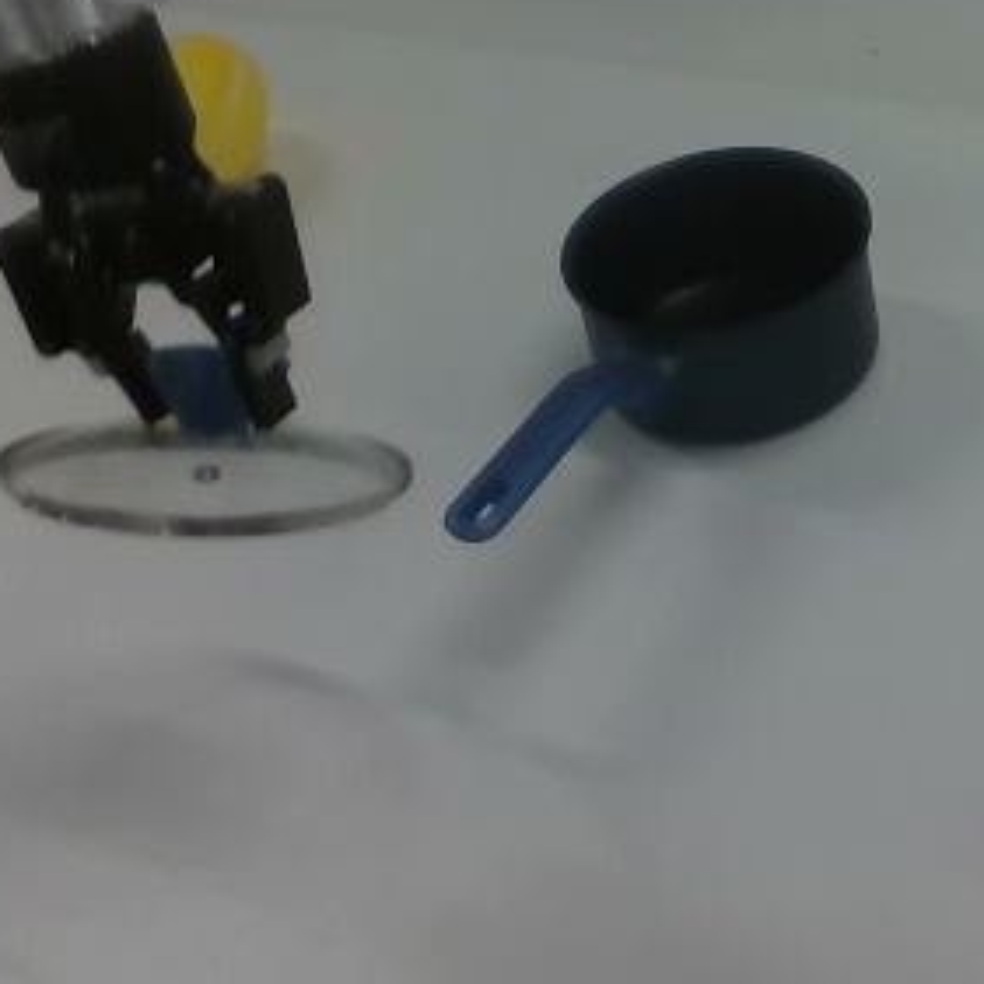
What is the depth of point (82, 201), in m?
0.863
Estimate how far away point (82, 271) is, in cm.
87.1
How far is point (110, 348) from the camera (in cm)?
89.1
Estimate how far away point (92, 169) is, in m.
0.825
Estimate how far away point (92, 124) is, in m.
0.821
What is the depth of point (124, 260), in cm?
86.7
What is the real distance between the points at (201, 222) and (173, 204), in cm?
1.3
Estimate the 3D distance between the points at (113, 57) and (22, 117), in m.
0.042
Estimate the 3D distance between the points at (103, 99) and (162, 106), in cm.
2.6
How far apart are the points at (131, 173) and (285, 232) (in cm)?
6.4
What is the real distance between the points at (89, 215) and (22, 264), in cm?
4.9
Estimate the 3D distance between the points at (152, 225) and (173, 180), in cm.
2.4
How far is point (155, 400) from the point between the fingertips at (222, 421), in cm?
3.2
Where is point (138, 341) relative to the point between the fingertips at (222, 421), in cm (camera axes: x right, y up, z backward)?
-3.7, 3.4, -0.3
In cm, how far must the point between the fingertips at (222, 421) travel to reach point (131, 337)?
5.3
